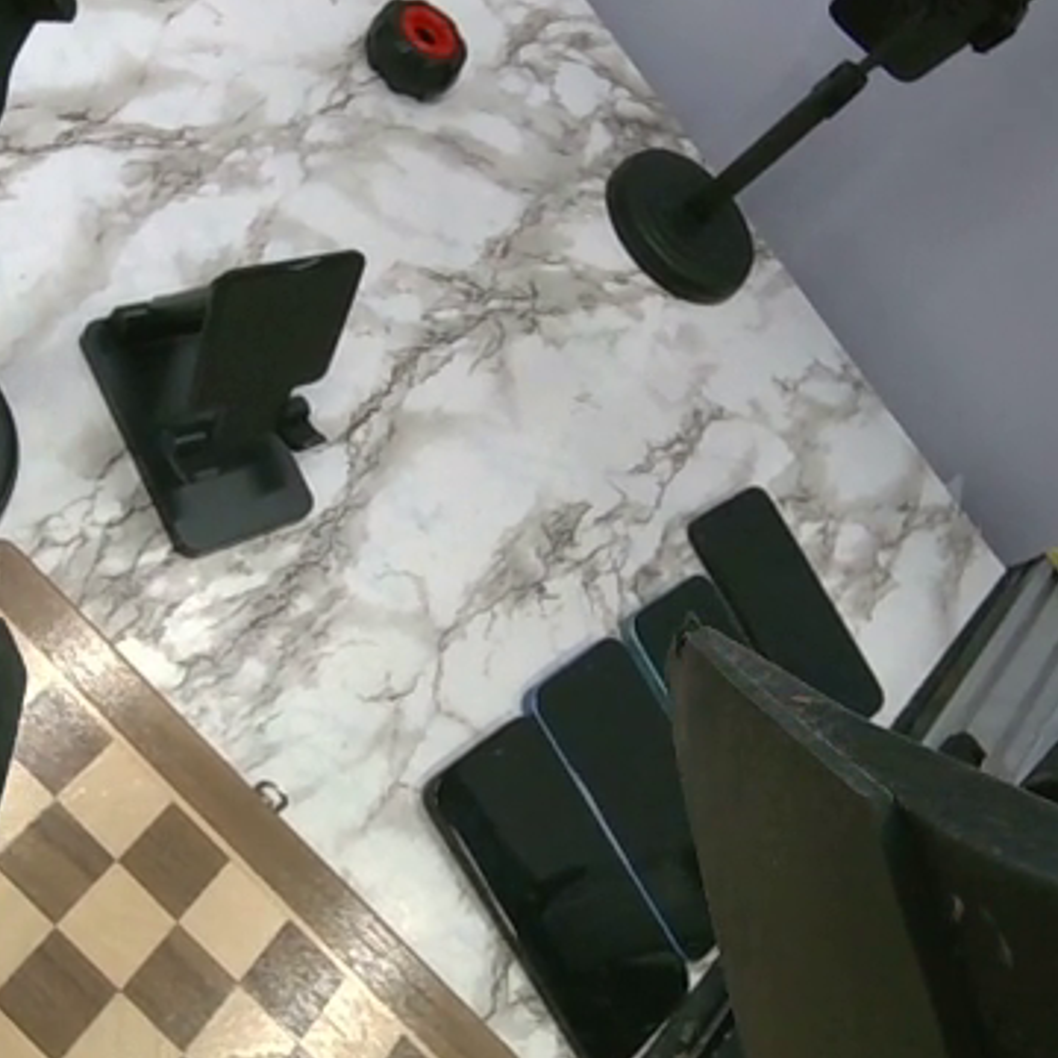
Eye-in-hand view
Question: The red-and-black knob — how wide is it in reality, in meters? A rough figure will do.
Answer: approximately 0.06 m

Question: Tell me which of the black phone stand at x=201, y=368 and the red-and-black knob sits nearer to the lens.
Answer: the black phone stand

